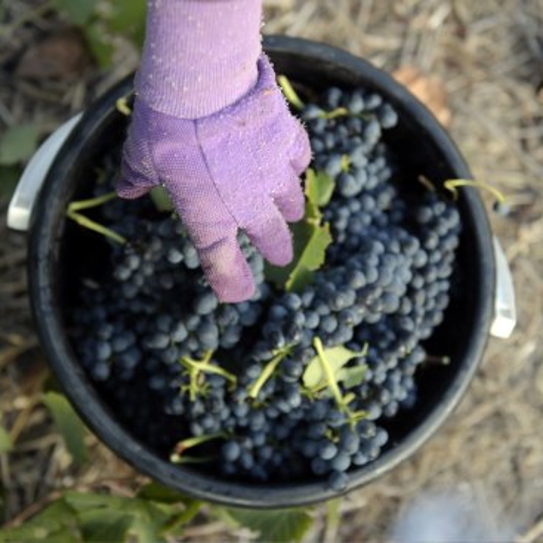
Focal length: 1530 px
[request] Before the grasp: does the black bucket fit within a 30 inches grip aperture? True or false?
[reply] True.
